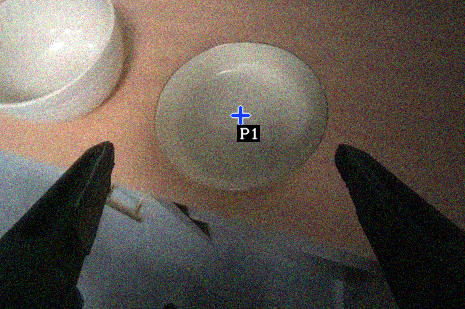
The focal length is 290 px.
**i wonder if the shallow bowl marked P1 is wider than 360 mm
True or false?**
False

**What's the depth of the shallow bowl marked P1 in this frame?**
277 mm

